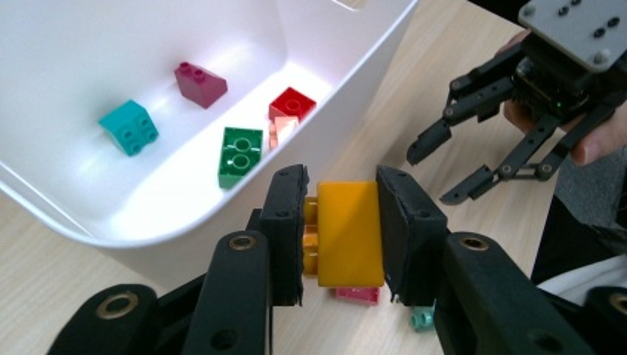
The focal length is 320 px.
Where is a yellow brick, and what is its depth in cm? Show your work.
Pixel: (349, 225)
Edges: (351, 182), (351, 286)
Size in the image = 286 - 182 = 104 px
True size: about 2.8 cm
Distance from the camera = focal length * true size / size in the image = 320 * 2.8 / 104 = 8.6 cm
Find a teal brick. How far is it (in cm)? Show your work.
Pixel: (127, 123)
Edges: (112, 141), (148, 115)
Size in the image = sqrt((148 - 112)^2 + (141 - 115)^2) = 44 px
True size: about 3.3 cm
Distance from the camera = focal length * true size / size in the image = 320 * 3.3 / 44 = 24.0 cm
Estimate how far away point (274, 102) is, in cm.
28.7
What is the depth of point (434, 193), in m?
0.30
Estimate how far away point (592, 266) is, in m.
0.34
